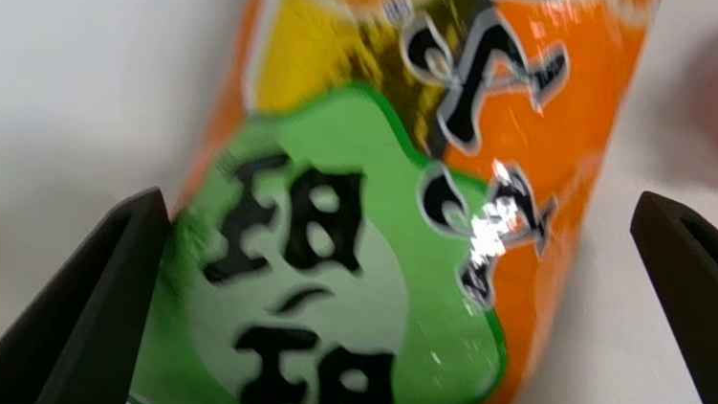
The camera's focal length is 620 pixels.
> In terms of depth, which comes first from the camera: the spot at (692, 180) or the cookie @ (361, 270)?
The cookie @ (361, 270).
> What distance is the spot at (236, 280) from the camera at?
~0.107 metres.
> is the spot at (683, 392) behind the spot at (49, 247) depth-wise
True or false?
False.
> What is the distance between the camera and the spot at (228, 352)?
~0.106 metres.
> depth of the spot at (111, 148)
~0.171 metres.
